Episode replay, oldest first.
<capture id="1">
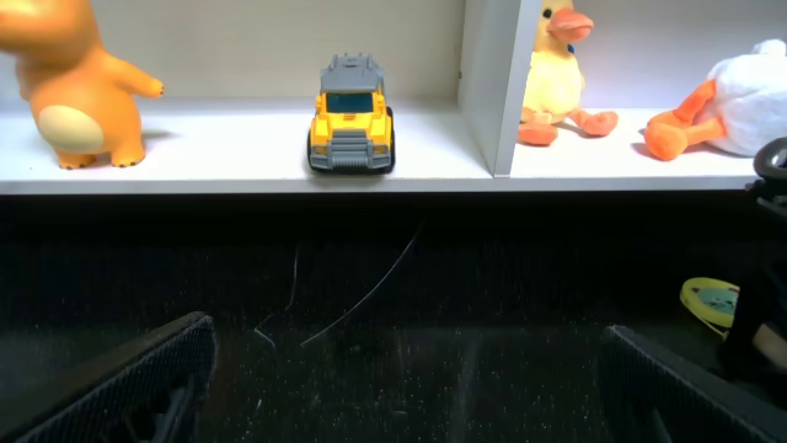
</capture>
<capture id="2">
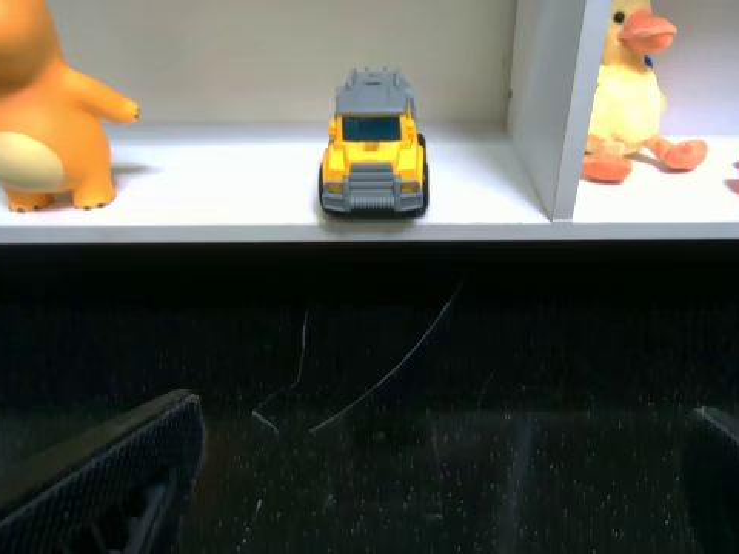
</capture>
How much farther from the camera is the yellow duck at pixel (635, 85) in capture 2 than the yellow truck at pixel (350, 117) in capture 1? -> 0.062 m
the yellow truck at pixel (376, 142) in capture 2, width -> 0.054 m
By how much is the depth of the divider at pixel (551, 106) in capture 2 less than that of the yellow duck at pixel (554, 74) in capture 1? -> 0.048 m
